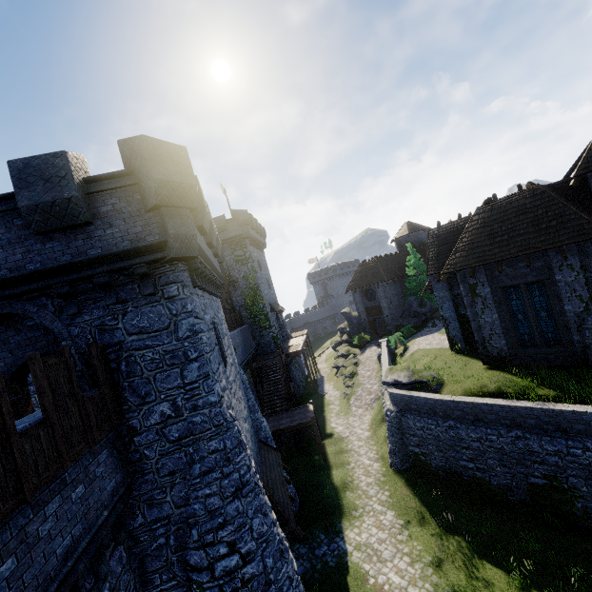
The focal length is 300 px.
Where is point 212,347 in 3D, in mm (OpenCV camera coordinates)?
(-2763, 1716, 10039)

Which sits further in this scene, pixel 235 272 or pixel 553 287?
pixel 235 272

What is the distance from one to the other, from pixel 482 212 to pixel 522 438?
11.9 metres

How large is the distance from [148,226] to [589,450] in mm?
16772

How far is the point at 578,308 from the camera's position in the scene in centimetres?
1430

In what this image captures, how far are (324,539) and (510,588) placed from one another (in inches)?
302

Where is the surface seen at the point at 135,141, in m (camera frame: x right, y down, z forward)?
(-4.23, -4.07, 7.97)

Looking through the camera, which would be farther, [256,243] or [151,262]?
[256,243]

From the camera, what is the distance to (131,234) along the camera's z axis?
26.7 feet

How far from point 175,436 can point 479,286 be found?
16.8 metres

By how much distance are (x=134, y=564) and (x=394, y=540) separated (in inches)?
446

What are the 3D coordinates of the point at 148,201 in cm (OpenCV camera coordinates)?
(-391, -251, 804)

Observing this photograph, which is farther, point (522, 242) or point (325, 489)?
point (325, 489)

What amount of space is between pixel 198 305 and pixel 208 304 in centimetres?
286

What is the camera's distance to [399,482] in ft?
55.6

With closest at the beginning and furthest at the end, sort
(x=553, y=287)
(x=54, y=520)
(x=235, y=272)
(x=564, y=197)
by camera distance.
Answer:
(x=54, y=520) < (x=553, y=287) < (x=564, y=197) < (x=235, y=272)

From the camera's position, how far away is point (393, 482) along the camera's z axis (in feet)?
56.6

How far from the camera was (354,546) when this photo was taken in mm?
14172

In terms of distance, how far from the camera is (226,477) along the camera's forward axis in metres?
8.58

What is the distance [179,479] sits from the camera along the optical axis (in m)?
8.46

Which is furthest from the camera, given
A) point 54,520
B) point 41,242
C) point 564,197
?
point 564,197

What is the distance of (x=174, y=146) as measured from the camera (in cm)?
851

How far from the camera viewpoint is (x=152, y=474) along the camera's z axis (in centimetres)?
836
